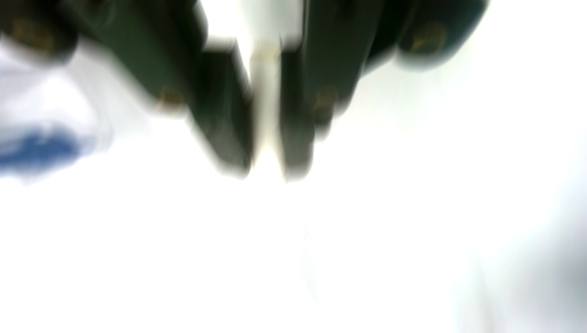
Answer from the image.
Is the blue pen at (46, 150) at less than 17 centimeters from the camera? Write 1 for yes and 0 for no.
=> 1
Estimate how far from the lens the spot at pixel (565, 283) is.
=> 19.1 centimeters
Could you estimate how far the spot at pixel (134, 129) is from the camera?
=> 14.9 centimeters
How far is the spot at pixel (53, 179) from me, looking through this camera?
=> 15.7 centimeters
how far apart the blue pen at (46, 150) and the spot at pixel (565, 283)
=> 29.4 centimeters
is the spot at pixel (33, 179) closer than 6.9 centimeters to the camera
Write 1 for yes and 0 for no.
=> 0
